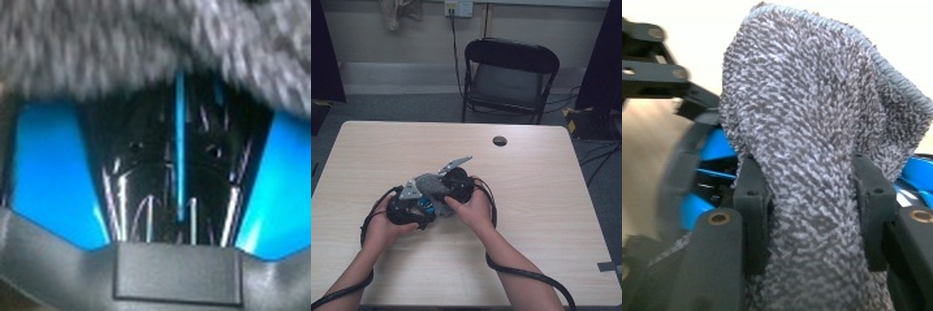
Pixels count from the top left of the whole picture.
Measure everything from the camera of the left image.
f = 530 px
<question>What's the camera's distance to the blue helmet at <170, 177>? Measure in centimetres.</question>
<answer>7.7 centimetres</answer>
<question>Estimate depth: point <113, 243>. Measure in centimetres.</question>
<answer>6.9 centimetres</answer>
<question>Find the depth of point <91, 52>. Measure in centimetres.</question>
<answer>7.4 centimetres</answer>
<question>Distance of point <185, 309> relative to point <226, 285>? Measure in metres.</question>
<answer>0.006 metres</answer>
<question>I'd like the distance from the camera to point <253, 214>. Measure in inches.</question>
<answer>3.0 inches</answer>
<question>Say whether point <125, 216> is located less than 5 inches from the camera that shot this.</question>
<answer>Yep</answer>
